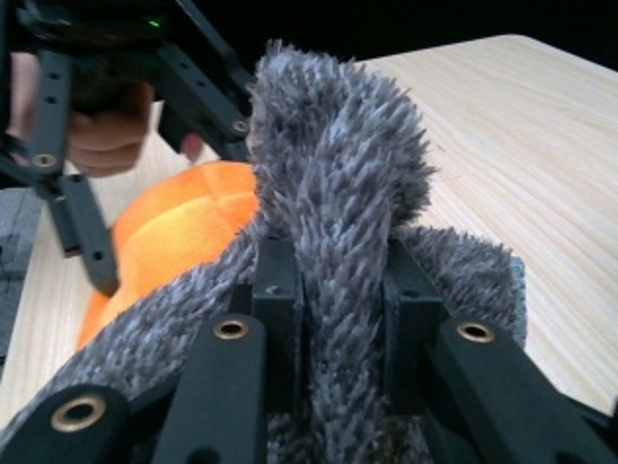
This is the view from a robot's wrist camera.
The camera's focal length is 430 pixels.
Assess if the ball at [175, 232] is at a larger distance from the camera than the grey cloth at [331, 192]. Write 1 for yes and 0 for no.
1
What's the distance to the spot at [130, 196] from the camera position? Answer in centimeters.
roughly 35.1 centimeters
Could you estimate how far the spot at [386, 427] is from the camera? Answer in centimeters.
roughly 7.9 centimeters
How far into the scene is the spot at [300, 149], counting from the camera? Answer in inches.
roughly 3.6 inches
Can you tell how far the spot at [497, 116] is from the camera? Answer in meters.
roughly 0.424 meters
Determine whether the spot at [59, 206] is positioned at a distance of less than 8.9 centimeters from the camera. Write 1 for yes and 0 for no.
0
